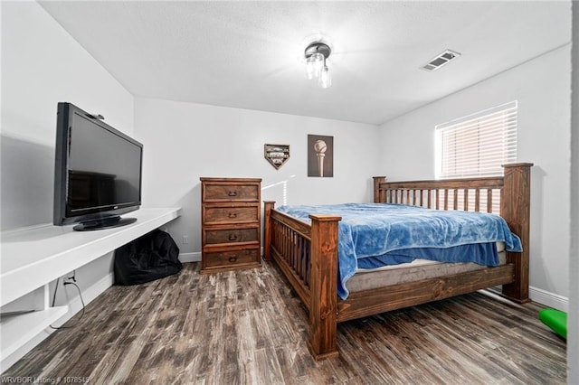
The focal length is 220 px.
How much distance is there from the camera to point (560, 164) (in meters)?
1.85

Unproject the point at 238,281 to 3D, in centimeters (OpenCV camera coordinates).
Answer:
(-56, 98, 238)

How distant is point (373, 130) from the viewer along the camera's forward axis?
13.1 feet

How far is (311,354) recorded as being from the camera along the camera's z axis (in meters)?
1.37

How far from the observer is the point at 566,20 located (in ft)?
5.17

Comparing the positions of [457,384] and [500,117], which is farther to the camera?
[500,117]

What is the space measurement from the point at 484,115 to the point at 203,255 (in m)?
3.60

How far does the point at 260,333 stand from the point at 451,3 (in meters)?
2.61

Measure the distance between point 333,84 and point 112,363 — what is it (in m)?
3.02

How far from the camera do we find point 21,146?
1377 mm

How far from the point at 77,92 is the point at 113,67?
0.55 metres

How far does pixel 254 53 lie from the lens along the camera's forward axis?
1.95m

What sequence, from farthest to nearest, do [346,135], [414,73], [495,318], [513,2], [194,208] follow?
[346,135], [194,208], [414,73], [495,318], [513,2]

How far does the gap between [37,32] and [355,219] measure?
2.59 metres

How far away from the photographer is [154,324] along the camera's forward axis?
5.41 feet

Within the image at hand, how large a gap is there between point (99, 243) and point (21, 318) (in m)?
0.45

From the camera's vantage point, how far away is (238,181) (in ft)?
8.95

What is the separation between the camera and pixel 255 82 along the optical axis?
2475 millimetres

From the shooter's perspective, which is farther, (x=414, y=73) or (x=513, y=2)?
(x=414, y=73)

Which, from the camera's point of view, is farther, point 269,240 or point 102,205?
point 269,240

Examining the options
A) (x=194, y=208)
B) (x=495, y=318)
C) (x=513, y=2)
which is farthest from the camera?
(x=194, y=208)

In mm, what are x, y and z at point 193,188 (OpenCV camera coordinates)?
(-1372, -58, 3094)

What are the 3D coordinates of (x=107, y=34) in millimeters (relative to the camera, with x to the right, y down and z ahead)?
(-1463, -1267, 1744)
